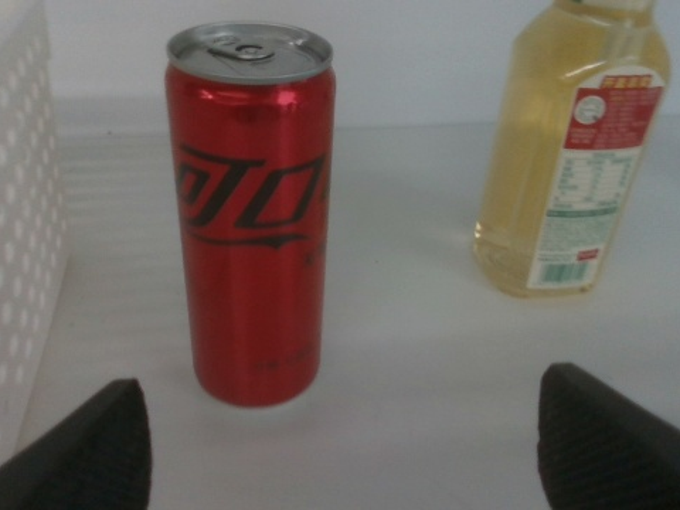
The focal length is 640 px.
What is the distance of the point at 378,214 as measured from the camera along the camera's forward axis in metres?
0.430

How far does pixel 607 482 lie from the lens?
9.5 centimetres

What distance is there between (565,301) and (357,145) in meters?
0.221

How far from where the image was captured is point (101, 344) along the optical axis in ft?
1.016

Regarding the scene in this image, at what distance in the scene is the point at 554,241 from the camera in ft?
1.056

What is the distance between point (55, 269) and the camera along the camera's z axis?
304 mm

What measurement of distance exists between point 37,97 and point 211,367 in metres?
0.132

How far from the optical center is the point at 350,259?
1.262 ft

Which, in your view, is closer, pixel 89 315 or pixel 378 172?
pixel 89 315

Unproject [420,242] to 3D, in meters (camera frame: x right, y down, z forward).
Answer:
(0.050, -0.008, 0.403)

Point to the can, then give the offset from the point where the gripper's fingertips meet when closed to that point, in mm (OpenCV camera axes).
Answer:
(251, 213), offset (-31, -45, 93)

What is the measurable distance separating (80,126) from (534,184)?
1.120 ft

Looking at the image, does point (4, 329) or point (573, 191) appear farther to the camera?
point (573, 191)

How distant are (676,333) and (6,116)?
12.93 inches

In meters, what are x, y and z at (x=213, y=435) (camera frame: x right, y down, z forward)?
(-0.053, 0.076, 0.270)

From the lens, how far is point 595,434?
0.319 feet

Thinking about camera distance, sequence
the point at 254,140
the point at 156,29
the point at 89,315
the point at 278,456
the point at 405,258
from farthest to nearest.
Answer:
the point at 156,29
the point at 405,258
the point at 89,315
the point at 278,456
the point at 254,140

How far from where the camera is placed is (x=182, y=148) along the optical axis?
209 millimetres

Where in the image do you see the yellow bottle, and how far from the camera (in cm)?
(575, 156), 29.1 cm
